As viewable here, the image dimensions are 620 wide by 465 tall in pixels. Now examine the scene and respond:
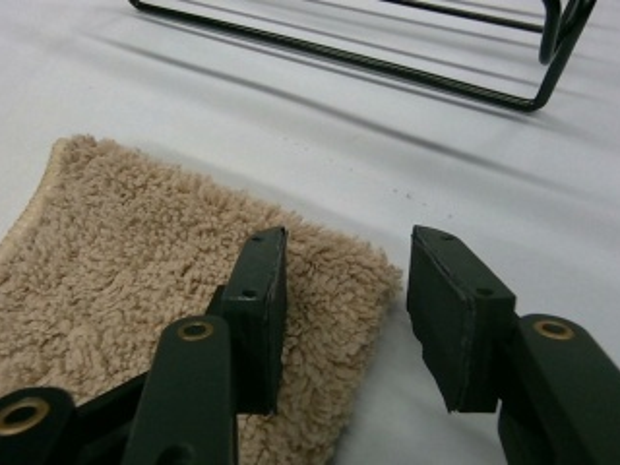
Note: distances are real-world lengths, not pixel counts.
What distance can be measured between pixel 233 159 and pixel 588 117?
0.408 feet

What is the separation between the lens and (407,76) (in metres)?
0.162

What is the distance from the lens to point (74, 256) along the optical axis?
0.123m

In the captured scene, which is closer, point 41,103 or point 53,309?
point 53,309

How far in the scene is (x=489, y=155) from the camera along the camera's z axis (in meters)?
0.140

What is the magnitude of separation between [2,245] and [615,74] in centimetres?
21.3

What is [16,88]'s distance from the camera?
0.667ft

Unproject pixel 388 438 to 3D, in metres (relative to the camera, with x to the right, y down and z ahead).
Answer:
(0.020, 0.052, 0.106)

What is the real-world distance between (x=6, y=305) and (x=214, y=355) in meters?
0.087

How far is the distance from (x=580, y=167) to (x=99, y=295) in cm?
14.8

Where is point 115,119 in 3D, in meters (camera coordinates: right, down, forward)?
(-0.083, -0.049, 0.180)

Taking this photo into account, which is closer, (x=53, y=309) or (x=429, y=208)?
(x=53, y=309)

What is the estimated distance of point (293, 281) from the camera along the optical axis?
0.103 metres

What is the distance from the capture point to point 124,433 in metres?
0.061

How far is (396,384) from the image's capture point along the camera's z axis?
0.112 m

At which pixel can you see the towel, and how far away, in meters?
(144, 291), 0.110 meters

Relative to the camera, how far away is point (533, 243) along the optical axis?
0.405ft

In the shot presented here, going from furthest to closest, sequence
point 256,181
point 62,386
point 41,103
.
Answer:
point 41,103
point 256,181
point 62,386
